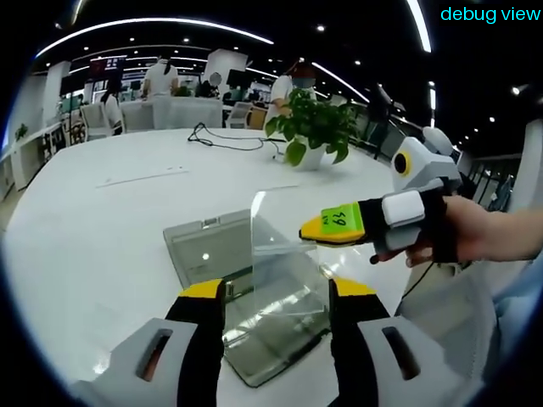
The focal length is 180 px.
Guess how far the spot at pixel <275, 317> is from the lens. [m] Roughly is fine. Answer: 0.19m
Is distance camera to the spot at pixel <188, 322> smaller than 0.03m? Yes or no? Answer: no
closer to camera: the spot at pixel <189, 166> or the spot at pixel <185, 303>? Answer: the spot at pixel <185, 303>
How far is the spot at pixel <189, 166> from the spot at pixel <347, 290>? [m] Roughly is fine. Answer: 0.52m
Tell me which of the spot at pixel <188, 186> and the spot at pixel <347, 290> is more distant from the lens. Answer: the spot at pixel <188, 186>
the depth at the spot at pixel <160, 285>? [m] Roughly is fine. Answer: 0.18m
